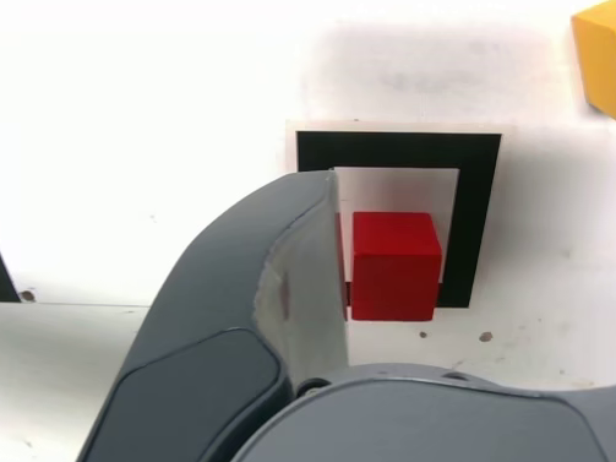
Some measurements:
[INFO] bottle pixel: Not found
[INFO] red cube in view: Yes
